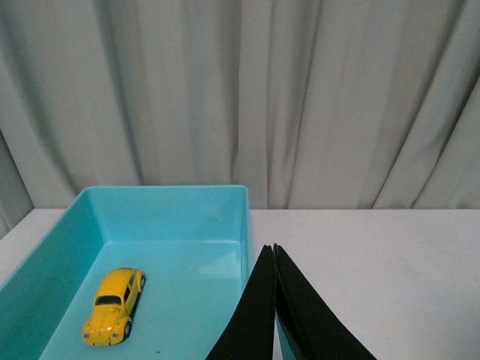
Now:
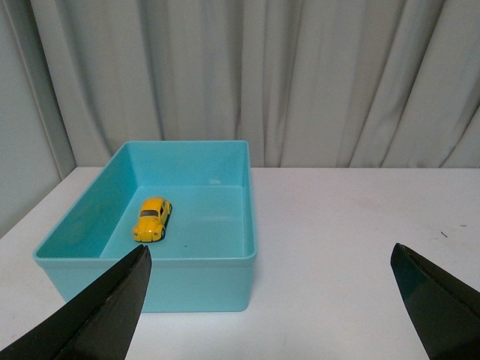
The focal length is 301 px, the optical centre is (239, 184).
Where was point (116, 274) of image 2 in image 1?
on the gripper
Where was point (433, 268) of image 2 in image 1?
on the gripper
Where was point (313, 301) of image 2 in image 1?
hidden
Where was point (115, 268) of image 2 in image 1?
on the gripper
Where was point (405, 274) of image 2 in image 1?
on the gripper
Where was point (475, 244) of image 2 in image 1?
out of view
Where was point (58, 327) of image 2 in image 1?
on the gripper
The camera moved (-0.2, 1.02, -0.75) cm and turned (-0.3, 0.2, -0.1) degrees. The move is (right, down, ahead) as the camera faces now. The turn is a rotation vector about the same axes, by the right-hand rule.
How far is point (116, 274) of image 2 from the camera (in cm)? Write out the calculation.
In image 1: it moves with the camera, so can't triangulate
Estimated depth ≈ 8.2 cm
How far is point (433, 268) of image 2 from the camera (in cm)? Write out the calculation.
In image 1: it moves with the camera, so can't triangulate
Estimated depth ≈ 8.4 cm
